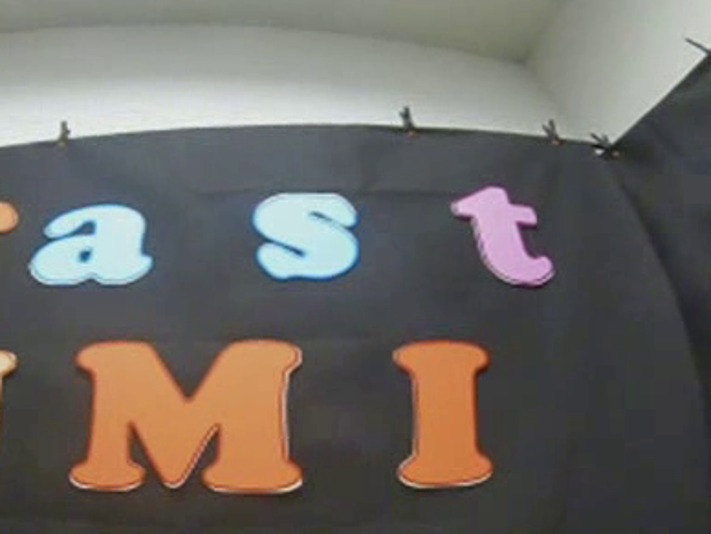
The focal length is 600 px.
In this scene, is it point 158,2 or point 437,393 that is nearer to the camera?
point 437,393

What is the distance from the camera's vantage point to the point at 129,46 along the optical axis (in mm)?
1660

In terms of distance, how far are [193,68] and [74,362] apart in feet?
3.71

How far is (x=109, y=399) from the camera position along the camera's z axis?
0.92 m

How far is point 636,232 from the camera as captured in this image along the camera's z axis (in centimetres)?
120.8

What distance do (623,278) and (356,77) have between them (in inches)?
42.79

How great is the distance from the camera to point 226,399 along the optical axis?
942mm

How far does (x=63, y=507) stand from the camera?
81.7 centimetres

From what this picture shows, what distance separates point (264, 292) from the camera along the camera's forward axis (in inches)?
41.29

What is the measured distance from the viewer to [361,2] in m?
1.91

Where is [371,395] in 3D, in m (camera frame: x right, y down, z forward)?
(0.030, 0.238, 0.978)

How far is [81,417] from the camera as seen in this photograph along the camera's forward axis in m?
0.90

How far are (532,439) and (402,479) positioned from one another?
9.86 inches

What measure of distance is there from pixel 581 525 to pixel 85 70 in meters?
1.76

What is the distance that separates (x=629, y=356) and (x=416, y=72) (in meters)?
1.28

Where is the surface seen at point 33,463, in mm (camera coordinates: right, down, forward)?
(-530, 372, 847)

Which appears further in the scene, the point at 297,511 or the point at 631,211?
the point at 631,211

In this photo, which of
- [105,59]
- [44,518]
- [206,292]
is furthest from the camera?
[105,59]

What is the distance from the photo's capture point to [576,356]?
1077 mm

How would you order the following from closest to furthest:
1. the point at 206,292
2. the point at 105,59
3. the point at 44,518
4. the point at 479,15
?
the point at 44,518 → the point at 206,292 → the point at 105,59 → the point at 479,15

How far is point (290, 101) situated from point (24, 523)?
1418 millimetres

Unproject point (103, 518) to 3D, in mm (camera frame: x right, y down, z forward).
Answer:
(-389, 460, 818)
